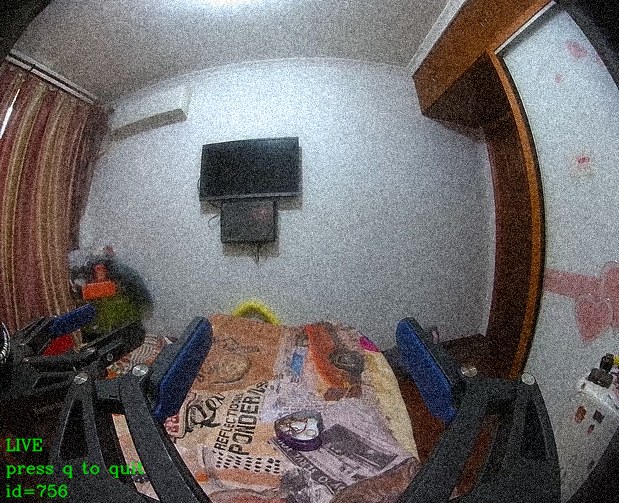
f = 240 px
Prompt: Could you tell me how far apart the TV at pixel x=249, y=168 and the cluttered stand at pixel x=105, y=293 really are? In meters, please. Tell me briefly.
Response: My estimate is 1.38 m.

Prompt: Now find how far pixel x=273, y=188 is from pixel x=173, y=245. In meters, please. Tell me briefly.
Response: 0.89 m or so.

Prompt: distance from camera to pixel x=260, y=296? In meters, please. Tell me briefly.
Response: That's 1.70 m.

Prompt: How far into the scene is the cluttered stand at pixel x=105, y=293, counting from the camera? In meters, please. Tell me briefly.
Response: 1.25 m, roughly.

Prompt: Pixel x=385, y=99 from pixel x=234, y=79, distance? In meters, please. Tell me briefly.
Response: Estimated: 1.29 m.

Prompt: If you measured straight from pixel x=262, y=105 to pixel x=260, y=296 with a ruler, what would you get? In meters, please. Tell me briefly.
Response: Roughly 1.49 m.

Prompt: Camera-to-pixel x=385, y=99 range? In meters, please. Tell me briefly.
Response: Pixel x=385, y=99 sits about 1.58 m away.

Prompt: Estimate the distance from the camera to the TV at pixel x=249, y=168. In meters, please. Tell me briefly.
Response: Roughly 1.56 m.

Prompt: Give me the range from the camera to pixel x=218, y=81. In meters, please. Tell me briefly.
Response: It's about 1.57 m away.

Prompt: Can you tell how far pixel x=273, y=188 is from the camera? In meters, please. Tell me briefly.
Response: That's 1.57 m.

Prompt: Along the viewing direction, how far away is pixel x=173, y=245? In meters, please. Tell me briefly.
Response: Looks like 1.67 m.

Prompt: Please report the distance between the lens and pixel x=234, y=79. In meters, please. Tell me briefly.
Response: Estimated at 1.57 m.

